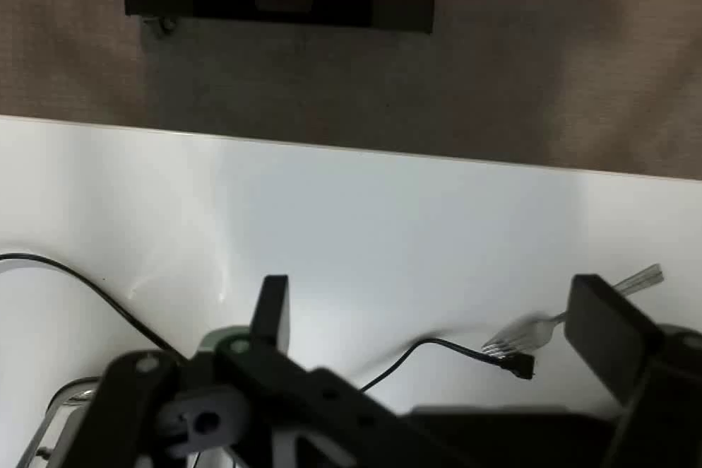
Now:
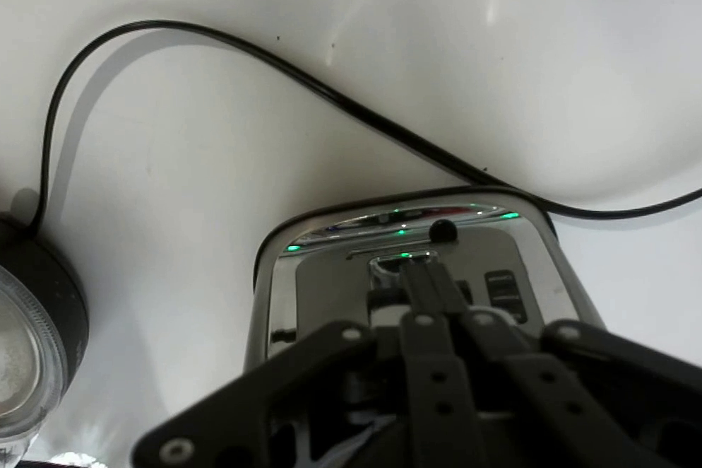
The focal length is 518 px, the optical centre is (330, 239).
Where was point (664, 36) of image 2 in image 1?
[302, 327]
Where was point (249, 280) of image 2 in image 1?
[45, 408]
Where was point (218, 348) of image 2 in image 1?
[8, 452]
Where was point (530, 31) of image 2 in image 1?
[237, 309]
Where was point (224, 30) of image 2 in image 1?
[72, 268]
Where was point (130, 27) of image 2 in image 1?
[17, 256]
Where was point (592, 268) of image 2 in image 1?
hidden
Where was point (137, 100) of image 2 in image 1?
[7, 290]
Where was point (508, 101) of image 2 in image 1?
hidden
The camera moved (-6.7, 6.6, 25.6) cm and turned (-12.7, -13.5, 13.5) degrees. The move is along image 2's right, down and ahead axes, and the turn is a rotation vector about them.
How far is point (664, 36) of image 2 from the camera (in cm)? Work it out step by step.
Match in image 1: (302, 327)
Lens distortion: small
Corrected for the turn = (302, 327) rotated by (12.7, 13.5, -13.5) degrees = (432, 202)
Shift in x = 432 - 664 = -232 px
Pixels from centre = 432 - 330 = 102 px
Depth = (focal length * move right - pixels from centre * move ahead) / shift = (518 * (-6.7) - 102 * 25.6) / (-232) = (-3470.6 - 2611.2) / (-232) = -6081.8 / (-232) = 26.2 cm
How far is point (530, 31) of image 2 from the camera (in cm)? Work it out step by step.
Match in image 1: (237, 309)
Lens distortion: small
Corrected for the turn = (237, 309) rotated by (12.7, 13.5, -13.5) degrees = (365, 199)
Shift in y = 199 - 31 = 168 px
Pixels from centre = 199 - 239 = -40 px
Depth = (focal length * move down - pixels from centre * move ahead) / shift = (518 * 6.6 - (-40) * 25.6) / 168 = (3418.8 - (-1024)) / 168 = 4442.8 / 168 = 26.4 cm
